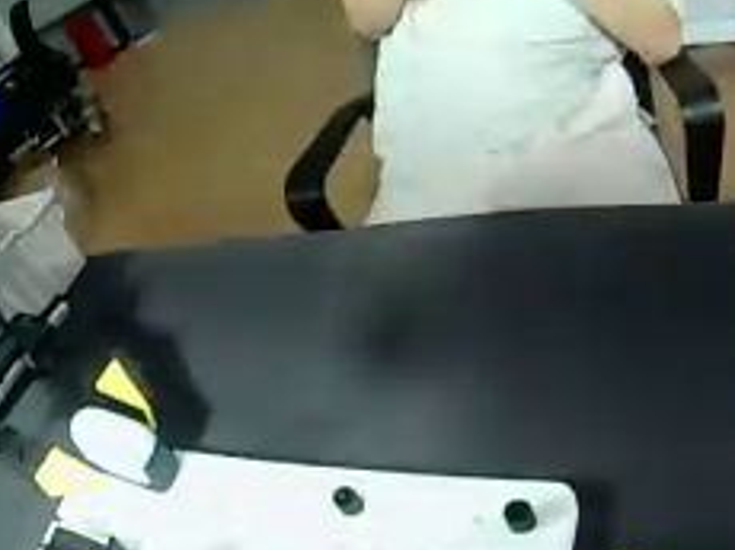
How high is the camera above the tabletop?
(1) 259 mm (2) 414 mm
1
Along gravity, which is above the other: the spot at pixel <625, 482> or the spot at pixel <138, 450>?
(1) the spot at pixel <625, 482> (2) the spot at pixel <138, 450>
2
